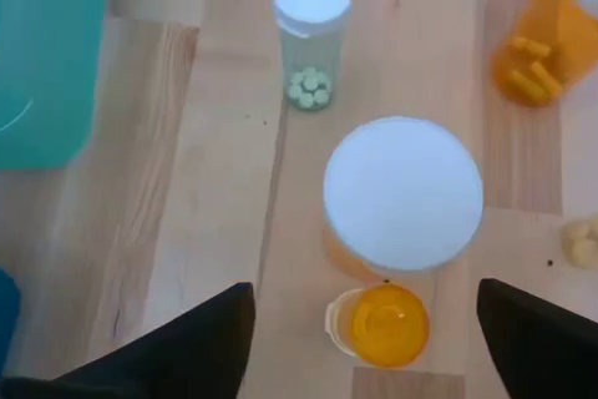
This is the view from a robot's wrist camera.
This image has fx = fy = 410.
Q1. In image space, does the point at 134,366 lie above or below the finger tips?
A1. The point at 134,366 appears below the finger tips in the image.

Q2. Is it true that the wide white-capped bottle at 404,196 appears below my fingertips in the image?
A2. No.

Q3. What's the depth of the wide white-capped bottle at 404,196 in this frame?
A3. The depth is 0.111 metres.

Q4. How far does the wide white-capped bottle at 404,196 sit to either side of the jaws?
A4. About 0.011 metres to the right.

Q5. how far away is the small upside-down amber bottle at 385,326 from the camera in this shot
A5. Maybe 0.108 metres.

